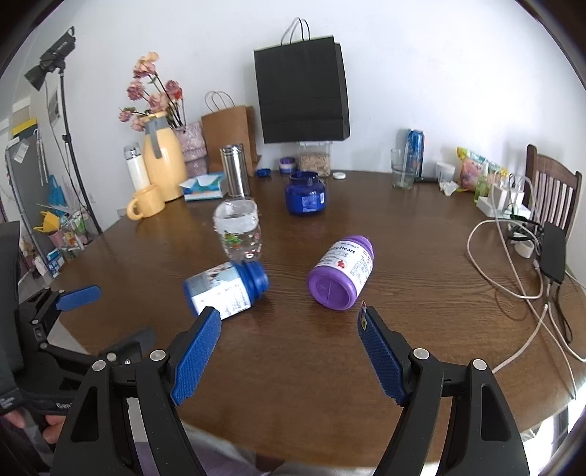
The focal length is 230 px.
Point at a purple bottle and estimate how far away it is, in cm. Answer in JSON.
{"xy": [336, 281], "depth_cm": 23.6}
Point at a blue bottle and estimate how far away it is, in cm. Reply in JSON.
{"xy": [306, 190], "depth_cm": 43.9}
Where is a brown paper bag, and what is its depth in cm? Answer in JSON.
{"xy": [226, 126], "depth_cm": 68.7}
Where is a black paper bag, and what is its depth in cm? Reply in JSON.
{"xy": [300, 78], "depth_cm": 49.2}
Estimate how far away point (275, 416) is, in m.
0.166
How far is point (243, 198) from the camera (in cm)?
57.3
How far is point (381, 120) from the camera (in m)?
0.601
